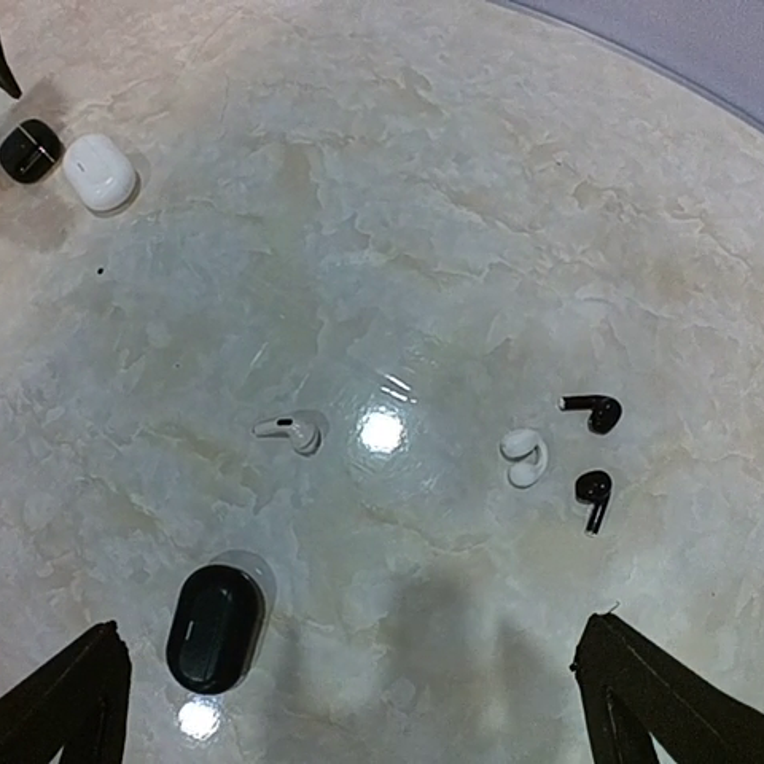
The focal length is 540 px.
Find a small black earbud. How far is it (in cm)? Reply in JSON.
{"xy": [594, 486], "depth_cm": 24.4}
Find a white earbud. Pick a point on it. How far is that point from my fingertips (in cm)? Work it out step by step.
Where the fingertips would meet: at (354, 659), depth: about 9.3 cm
White earbud: at (524, 446), depth: about 25.5 cm
Ahead = object depth - fingertip depth = 25.5 - 9.3 = 16.2 cm
Right of the fingertips: about 8.5 cm
Down from the fingertips: about -2.0 cm
Total distance = sqrt(ahead^2 + right^2 + down^2) = sqrt(16.2^2 + 8.5^2 + (-2.0)^2) = 18.4 cm
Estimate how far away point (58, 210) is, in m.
0.322
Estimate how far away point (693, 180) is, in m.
0.284
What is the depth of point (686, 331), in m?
0.262
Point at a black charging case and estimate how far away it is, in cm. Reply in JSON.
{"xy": [220, 611], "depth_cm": 22.9}
